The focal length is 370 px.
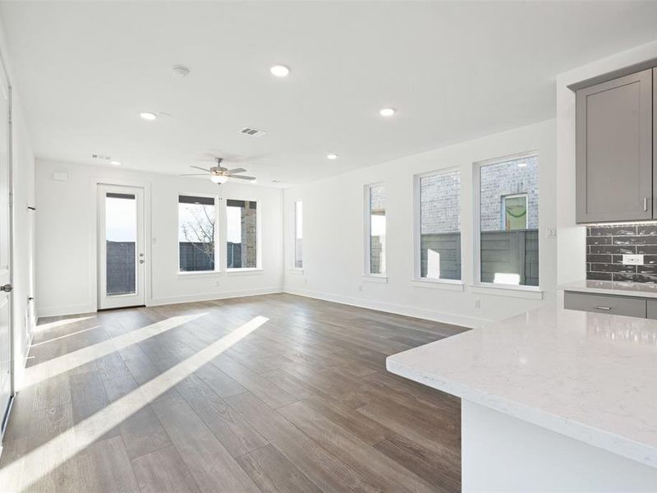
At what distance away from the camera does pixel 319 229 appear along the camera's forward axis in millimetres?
7857

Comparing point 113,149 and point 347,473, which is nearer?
point 347,473

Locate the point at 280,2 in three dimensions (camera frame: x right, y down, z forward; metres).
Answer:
(-0.29, -1.48, 2.23)

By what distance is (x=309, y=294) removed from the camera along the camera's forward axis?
8.13 m

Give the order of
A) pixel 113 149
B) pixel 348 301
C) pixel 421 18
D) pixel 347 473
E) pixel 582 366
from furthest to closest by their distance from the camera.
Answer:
pixel 348 301 → pixel 113 149 → pixel 421 18 → pixel 347 473 → pixel 582 366

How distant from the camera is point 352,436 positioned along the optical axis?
225 centimetres

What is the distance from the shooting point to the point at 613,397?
2.24 ft

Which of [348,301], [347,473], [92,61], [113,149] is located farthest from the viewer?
[348,301]

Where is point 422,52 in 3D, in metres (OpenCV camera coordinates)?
(0.72, -1.48, 2.75)

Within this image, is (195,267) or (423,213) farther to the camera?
(195,267)

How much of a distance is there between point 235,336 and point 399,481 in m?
3.31

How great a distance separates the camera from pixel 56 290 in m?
6.27

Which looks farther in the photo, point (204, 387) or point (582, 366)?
point (204, 387)

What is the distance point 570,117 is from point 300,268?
6410 mm

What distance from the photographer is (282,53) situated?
9.21 feet

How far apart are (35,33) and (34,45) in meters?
0.19

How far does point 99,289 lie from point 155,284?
0.90 meters

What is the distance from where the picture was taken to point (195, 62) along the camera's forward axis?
2955mm

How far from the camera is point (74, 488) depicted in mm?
1867

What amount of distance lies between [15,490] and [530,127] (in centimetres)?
536

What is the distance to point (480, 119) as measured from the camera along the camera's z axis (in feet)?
13.6

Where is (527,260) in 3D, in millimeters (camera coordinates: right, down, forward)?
(2515, 181, 4496)

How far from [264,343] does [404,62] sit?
10.8ft
